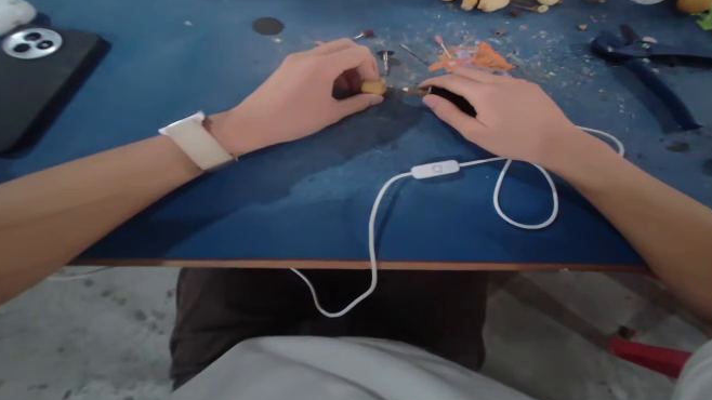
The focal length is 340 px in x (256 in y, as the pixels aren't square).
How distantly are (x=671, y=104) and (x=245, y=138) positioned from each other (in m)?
0.465

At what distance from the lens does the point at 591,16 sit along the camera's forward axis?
1.139 ft

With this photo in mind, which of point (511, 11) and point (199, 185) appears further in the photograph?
point (511, 11)

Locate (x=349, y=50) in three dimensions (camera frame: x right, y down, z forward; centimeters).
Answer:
(-0.7, -16.1, 24.5)

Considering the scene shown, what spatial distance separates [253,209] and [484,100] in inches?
8.92

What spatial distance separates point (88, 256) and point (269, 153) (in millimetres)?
163

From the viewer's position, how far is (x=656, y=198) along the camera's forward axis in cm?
25.7

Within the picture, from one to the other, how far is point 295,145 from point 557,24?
377 millimetres

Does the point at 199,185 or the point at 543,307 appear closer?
the point at 199,185

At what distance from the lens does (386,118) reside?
315 mm

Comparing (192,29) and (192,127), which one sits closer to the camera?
(192,127)

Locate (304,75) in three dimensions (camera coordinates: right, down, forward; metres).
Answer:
(-0.041, -0.128, 0.242)

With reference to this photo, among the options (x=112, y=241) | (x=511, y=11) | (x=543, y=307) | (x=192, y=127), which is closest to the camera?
(x=192, y=127)

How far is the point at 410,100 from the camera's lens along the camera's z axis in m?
0.318

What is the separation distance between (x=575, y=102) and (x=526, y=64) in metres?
0.079

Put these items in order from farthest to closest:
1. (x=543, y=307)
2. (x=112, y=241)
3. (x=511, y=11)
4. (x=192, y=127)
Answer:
1. (x=543, y=307)
2. (x=511, y=11)
3. (x=112, y=241)
4. (x=192, y=127)

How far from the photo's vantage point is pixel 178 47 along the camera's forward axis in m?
0.317

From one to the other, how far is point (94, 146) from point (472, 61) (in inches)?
14.86

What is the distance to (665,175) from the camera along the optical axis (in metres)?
0.323

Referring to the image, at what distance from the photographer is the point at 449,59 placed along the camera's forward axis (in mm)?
325

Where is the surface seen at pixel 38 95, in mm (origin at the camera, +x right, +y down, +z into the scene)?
(-276, -123, 295)

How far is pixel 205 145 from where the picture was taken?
246 millimetres

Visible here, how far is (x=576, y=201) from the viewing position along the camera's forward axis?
0.309 m
